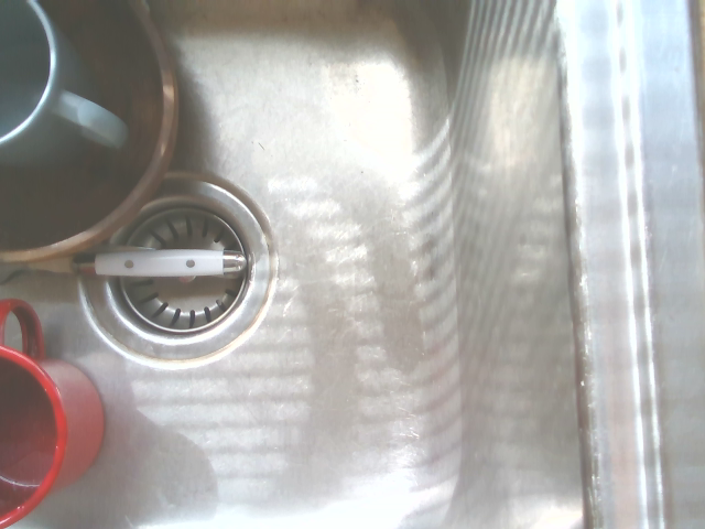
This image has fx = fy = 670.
What is the direct line distance between the white-handled utensil seen at (166, 263) and the basin floor seen at (364, 332) in millimeters?
129 millimetres

quick q: the white-handled utensil seen at (166, 263) under 900 millimetres from the cam? Yes or no?
yes

Work out how far the basin floor seen at (364, 332) is from the camera's viewpoint. In millimeters, please.
418 millimetres

How far does pixel (426, 214) lie from the point of view of this shot in millimeters?
424 millimetres

